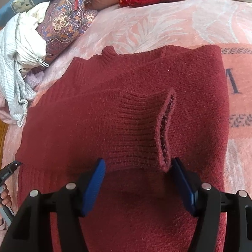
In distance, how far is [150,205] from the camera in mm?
112

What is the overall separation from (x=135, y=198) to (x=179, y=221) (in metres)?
0.051

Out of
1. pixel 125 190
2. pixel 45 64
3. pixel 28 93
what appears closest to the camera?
pixel 125 190

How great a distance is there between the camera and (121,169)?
0.131 metres

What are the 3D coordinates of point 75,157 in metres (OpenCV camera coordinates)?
(-0.068, 0.041, 0.166)

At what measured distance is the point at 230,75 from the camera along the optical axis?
0.117 m

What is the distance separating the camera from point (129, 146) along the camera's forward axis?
0.129m

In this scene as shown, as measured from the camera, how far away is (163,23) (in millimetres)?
216

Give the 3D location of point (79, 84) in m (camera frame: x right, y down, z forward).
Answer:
(-0.093, -0.082, 0.243)

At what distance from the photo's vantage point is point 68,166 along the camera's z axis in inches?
6.85

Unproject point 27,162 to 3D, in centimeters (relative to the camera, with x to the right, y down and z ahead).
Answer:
(-25.0, 8.8, 25.8)

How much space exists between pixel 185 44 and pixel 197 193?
206 mm

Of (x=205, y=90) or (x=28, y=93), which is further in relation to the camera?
(x=28, y=93)

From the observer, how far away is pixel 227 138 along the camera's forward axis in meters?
0.094

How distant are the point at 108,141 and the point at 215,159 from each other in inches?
4.30

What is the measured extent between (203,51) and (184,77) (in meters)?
0.047

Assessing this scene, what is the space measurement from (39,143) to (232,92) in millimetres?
327

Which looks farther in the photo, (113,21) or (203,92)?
(113,21)

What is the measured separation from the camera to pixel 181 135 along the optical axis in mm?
114

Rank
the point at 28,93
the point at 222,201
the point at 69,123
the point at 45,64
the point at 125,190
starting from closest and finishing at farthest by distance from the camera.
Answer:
1. the point at 222,201
2. the point at 125,190
3. the point at 69,123
4. the point at 45,64
5. the point at 28,93

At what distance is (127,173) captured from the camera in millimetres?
128

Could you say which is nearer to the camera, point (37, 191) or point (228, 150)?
point (37, 191)

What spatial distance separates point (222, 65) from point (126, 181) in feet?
0.556
